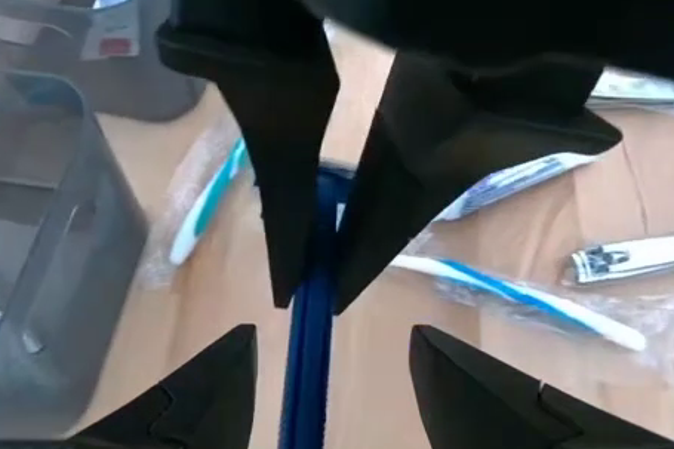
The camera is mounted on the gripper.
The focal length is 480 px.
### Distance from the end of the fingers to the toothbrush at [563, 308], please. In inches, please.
5.5

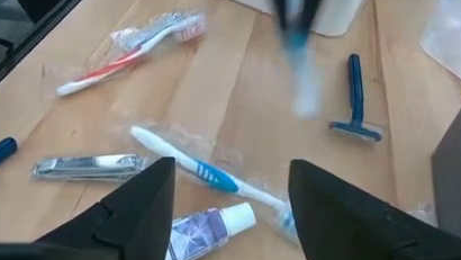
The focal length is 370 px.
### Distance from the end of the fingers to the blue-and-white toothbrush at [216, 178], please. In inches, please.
5.8

